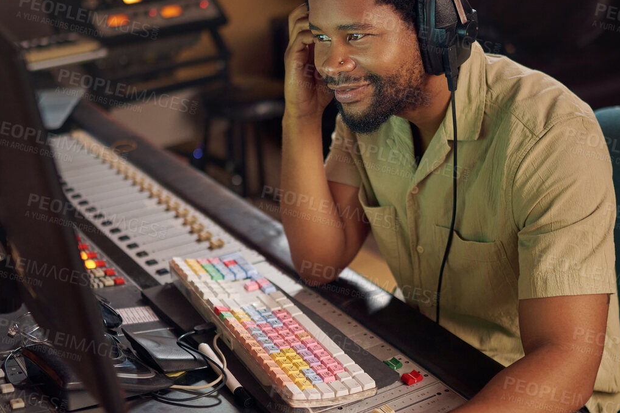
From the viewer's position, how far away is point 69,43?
281 centimetres

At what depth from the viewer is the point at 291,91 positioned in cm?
143

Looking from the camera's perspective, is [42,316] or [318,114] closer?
[42,316]

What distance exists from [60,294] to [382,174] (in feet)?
2.49

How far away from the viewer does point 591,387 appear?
41.9 inches

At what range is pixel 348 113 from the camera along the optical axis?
133 cm

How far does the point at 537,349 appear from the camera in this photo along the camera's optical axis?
1069 millimetres

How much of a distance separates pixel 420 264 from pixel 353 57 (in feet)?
1.29

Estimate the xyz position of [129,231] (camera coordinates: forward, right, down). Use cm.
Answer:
(152, -33, 5)

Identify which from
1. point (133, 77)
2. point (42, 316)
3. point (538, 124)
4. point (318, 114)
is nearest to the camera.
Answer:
point (42, 316)

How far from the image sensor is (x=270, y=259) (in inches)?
56.9

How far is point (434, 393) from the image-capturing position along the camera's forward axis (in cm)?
107

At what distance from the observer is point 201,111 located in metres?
4.40

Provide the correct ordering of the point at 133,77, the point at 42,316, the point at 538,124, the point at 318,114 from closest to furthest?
1. the point at 42,316
2. the point at 538,124
3. the point at 318,114
4. the point at 133,77

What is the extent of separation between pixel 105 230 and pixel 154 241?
4.1 inches

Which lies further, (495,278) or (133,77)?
(133,77)

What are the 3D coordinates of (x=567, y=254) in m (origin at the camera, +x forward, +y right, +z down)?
(1.09, 0.34, 0.06)

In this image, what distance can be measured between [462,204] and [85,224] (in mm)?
690

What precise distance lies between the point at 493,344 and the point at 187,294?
497 millimetres

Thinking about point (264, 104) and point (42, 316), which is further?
point (264, 104)

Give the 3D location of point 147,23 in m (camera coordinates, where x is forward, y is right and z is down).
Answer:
(3.08, -0.59, -0.67)

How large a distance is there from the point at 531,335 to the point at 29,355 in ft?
2.17

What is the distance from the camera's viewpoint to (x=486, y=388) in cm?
101
